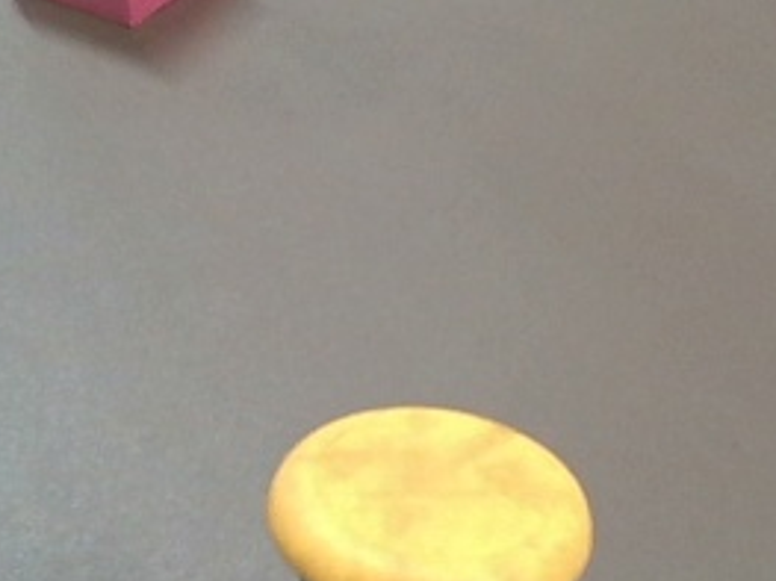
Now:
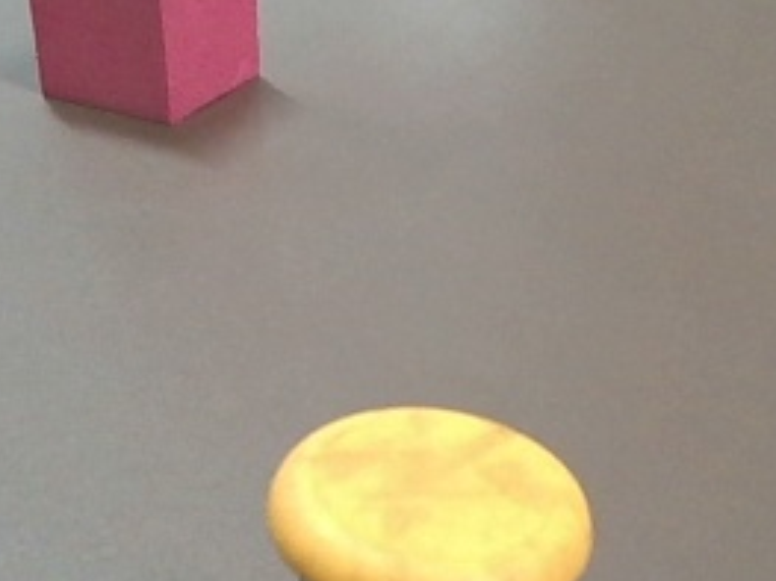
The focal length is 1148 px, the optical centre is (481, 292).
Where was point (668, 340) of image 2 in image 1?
[576, 302]
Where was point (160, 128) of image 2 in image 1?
[121, 31]
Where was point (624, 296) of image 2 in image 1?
[542, 250]
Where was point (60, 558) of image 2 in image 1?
[5, 513]
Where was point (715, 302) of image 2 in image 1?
[628, 260]
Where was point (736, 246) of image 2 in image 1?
[660, 195]
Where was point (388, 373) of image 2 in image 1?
[311, 329]
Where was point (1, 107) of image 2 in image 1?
out of view
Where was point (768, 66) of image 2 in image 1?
out of view
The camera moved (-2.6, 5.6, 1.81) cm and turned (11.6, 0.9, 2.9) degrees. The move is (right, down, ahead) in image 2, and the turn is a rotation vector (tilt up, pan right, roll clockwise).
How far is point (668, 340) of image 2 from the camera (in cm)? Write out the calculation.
Same point in image 1: (576, 302)
Lens distortion: small
Corrected for the turn = (576, 302) rotated by (-11.6, -0.9, -2.9) degrees = (566, 533)
Parallax in y = 533 − 340 = 193 px
Pixels from centre = 533 − 292 = 241 px
Depth = (focal length × move down − pixels from centre × move ahead) ÷ parallax = (1148 × 5.6 − 241 × 1.81) ÷ 193 = (6428.8 − 436.21) ÷ 193 = 5992.59 ÷ 193 = 31.0 cm
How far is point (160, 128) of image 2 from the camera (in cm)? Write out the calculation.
Same point in image 1: (121, 31)
Lens distortion: small
Corrected for the turn = (121, 31) rotated by (-11.6, -0.9, -2.9) degrees = (103, 285)
Parallax in y = 285 − 128 = 157 px
Pixels from centre = 285 − 292 = -7 px
Depth = (focal length × move down − pixels from centre × move ahead) ÷ parallax = (1148 × 5.6 − (-7) × 1.81) ÷ 157 = (6428.8 − (-12.67)) ÷ 157 = 6441.47 ÷ 157 = 41.0 cm
